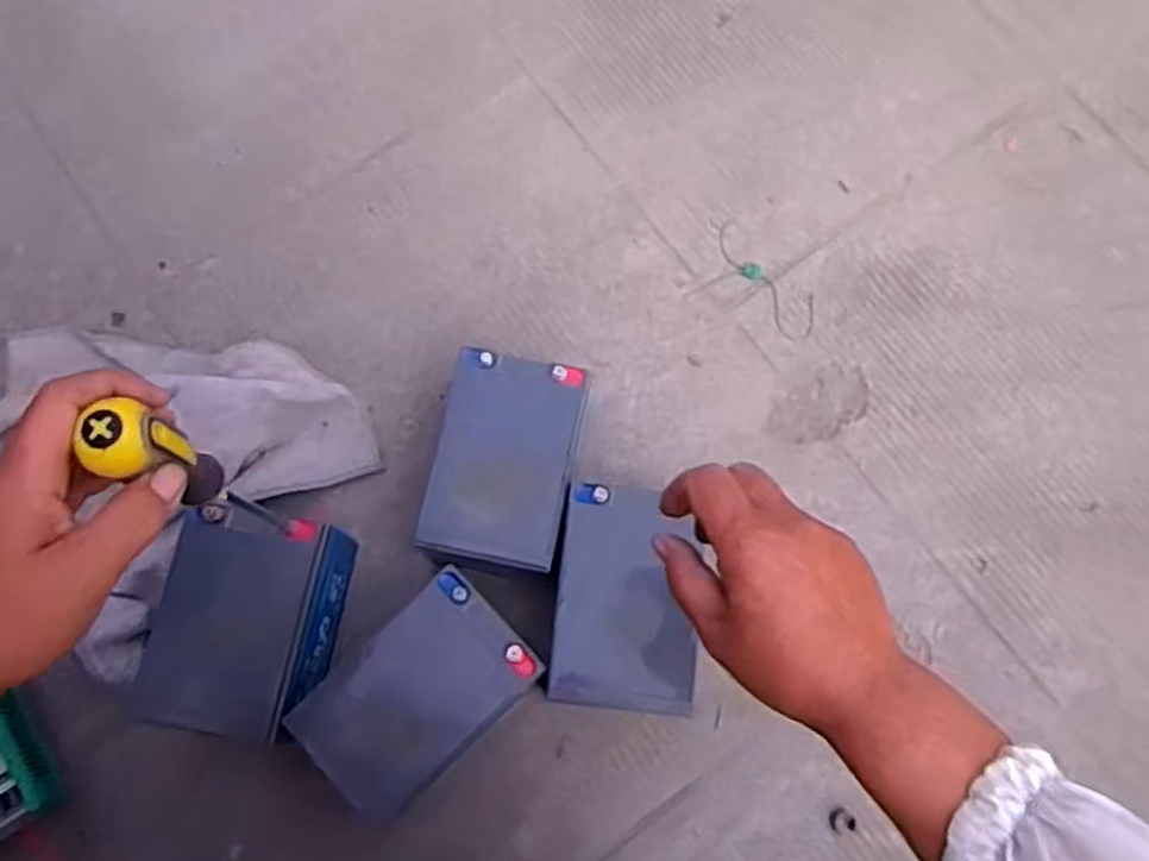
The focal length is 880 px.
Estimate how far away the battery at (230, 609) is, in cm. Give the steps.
Endpoints: (236, 504), (183, 729)
Real span ≈ 16.2 cm
Span in pixels = √((236 - 183)² + (729 - 504)²) = 231 px
Depth = focal length · real span / span in pixels = 880 · 16.2 / 231 = 61.7 cm
